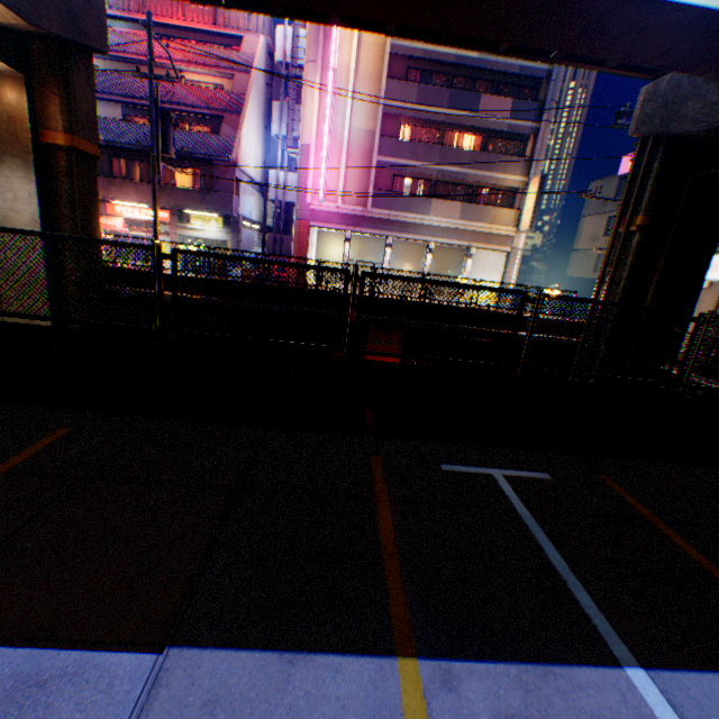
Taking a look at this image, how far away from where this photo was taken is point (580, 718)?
204 cm

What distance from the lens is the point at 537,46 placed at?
853cm

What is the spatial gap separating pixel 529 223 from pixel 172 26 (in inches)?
1111

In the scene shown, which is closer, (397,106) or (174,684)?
(174,684)

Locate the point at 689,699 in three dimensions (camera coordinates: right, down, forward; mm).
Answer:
(2021, 2083, 2203)

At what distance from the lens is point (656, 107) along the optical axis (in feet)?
38.0

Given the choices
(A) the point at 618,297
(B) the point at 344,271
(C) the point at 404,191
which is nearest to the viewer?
(B) the point at 344,271

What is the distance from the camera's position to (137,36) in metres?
24.5

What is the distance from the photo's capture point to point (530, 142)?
2412 centimetres

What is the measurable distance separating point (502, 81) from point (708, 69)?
60.8ft

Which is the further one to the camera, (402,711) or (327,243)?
(327,243)

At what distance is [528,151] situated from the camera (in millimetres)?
24297

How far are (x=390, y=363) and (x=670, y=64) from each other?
1048 centimetres

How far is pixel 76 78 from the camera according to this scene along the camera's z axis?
11000mm

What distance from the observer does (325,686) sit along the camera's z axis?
204 cm

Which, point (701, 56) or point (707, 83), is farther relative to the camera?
point (707, 83)

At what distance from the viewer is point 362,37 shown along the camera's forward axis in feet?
70.3

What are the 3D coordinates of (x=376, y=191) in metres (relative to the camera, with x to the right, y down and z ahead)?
(1.14, -11.04, 23.62)

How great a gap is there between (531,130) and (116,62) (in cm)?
2862

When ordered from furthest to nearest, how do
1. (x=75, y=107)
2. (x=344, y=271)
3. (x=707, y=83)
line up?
(x=75, y=107) → (x=707, y=83) → (x=344, y=271)

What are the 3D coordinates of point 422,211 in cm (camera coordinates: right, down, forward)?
(425, -989, 2406)

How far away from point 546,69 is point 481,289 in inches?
1021

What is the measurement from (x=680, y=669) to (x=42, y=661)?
3916 mm
